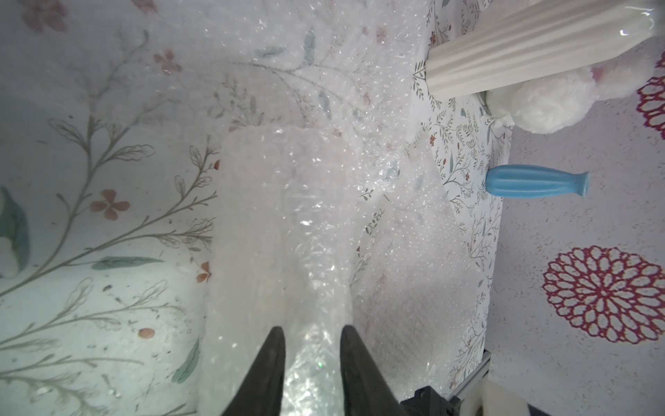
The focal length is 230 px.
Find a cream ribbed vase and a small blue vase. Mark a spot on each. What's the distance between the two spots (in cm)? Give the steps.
Cream ribbed vase: at (562, 35), depth ≈ 19.2 cm
Small blue vase: at (513, 181), depth ≈ 41.8 cm
Difference in the image plane ≈ 17.7 cm
Depth difference = 41.8 - 19.2 = 22.6 cm
Straight-line distance = √(difference in the image plane² + depth difference²) = √(17.7² + 22.6²) = 28.7 cm
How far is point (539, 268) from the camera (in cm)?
53.7
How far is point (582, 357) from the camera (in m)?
0.49
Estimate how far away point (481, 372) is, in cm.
56.0
